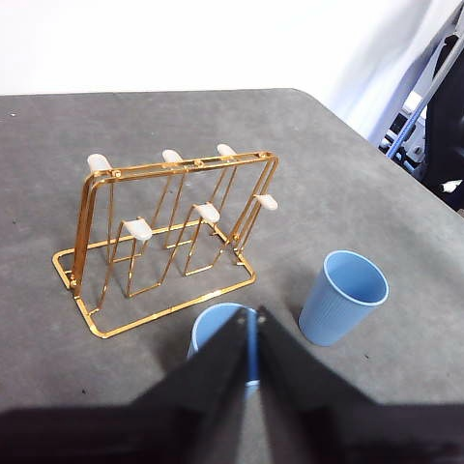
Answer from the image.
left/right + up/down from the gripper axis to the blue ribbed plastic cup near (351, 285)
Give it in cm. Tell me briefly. Go 12.6cm to the right and 18.6cm down.
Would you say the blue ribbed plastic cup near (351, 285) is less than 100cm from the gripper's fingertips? Yep
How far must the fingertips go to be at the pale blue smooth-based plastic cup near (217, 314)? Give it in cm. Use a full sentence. The gap between the jaw tips and the pale blue smooth-based plastic cup near (217, 314) is about 28.6cm.
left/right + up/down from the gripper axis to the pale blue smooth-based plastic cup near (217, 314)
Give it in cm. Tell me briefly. Move 3.2cm to the left and 14.5cm down.
